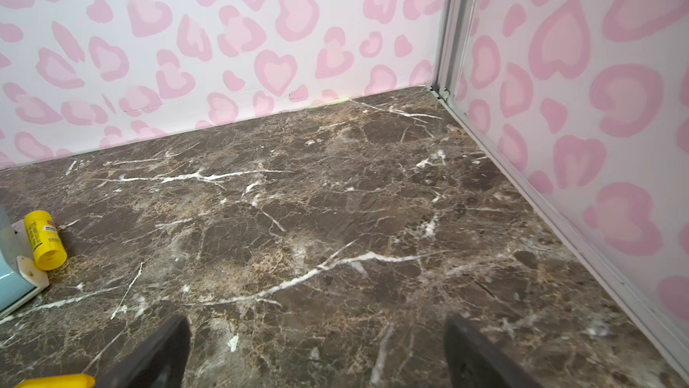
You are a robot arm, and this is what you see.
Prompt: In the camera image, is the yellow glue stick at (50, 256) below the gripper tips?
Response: no

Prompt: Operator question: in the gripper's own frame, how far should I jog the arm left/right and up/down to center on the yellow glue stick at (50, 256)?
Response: left: 29.6 cm / down: 11.3 cm

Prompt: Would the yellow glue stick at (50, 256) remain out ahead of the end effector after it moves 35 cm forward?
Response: no

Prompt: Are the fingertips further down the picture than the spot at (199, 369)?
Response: no

